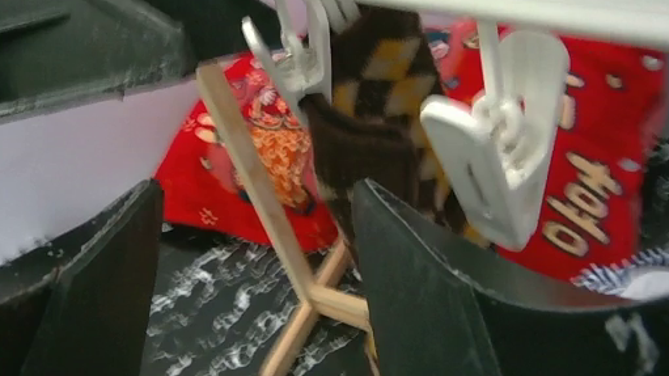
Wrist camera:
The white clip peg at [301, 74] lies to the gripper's right.
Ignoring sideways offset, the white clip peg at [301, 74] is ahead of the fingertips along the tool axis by 3.4 cm.
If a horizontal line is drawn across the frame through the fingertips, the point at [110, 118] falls above it.
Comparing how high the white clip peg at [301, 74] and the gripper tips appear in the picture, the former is higher.
